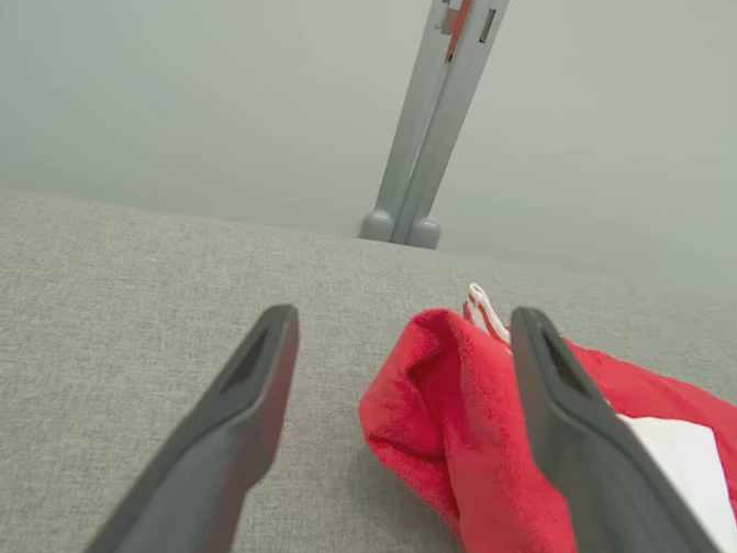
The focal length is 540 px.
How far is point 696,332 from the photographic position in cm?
40.3

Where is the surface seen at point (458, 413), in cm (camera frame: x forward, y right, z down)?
(17.2, 3.0, 4.5)

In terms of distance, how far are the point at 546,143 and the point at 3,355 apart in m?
0.624

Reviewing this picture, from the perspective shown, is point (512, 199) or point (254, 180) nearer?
point (254, 180)

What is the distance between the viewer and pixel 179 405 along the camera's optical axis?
0.756 feet

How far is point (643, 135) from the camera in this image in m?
0.683

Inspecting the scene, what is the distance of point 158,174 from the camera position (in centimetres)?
64.9

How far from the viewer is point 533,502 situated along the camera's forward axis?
0.140 m

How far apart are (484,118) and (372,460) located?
1.713 feet

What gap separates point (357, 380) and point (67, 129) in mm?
524

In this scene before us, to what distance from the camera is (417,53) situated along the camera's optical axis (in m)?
0.598

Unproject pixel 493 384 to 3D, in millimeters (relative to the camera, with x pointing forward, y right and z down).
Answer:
(162, 39, 33)

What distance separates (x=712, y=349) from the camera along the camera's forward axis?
15.08 inches

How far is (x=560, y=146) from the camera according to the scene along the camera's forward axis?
2.235 feet

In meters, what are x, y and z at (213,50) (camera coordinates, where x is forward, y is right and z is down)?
(0.576, -0.163, -0.240)

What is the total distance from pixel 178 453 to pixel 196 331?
0.207 metres

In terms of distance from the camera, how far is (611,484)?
0.223 feet

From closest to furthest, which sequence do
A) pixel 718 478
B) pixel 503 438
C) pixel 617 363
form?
pixel 503 438 → pixel 718 478 → pixel 617 363

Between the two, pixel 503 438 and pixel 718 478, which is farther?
pixel 718 478

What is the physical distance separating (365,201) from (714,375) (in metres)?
0.454

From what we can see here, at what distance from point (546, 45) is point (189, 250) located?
1.586 ft

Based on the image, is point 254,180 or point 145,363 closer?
point 145,363

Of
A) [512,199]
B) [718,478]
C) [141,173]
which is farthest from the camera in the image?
[512,199]
